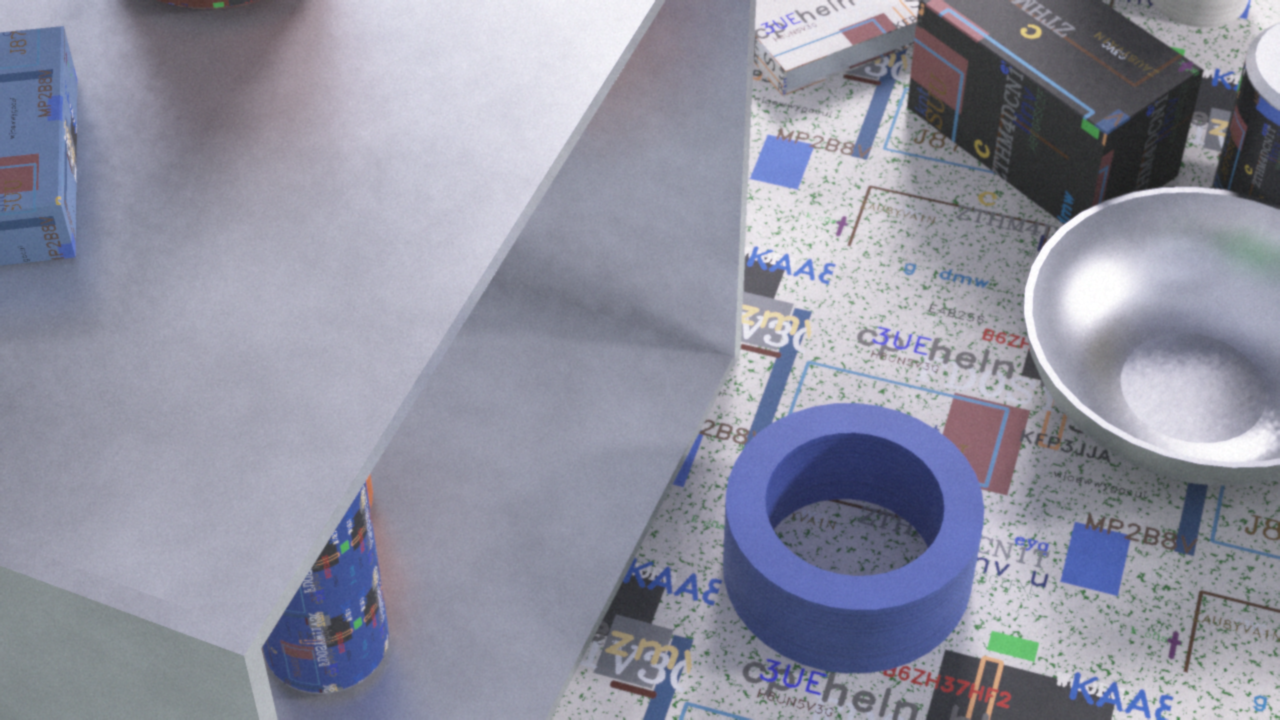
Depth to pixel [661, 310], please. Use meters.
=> Approximately 1.089 m.
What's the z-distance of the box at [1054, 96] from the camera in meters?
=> Approximately 1.111 m.
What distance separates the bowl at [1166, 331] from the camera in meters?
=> Approximately 1.105 m.
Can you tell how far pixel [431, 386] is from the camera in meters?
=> Approximately 1.080 m.
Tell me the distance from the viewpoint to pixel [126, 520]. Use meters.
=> Approximately 0.663 m.
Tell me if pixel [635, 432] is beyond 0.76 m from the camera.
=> Yes.
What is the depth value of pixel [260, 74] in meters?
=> Approximately 0.784 m.
